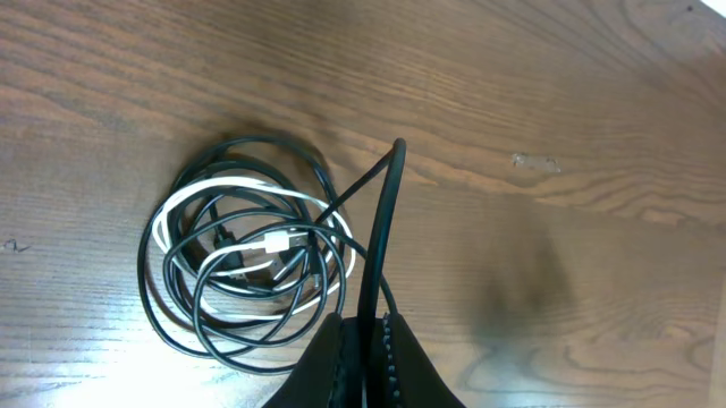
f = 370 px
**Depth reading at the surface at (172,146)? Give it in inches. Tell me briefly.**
Looks like 10.8 inches.

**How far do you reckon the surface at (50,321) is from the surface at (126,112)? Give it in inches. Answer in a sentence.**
They're about 6.0 inches apart.

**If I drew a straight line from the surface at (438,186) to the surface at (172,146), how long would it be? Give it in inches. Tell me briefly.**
roughly 9.5 inches

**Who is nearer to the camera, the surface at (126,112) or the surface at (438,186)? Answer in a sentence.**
The surface at (126,112) is closer.

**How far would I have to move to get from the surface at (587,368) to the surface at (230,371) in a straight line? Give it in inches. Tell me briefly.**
Close to 18.4 inches.

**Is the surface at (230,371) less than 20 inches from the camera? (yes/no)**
yes

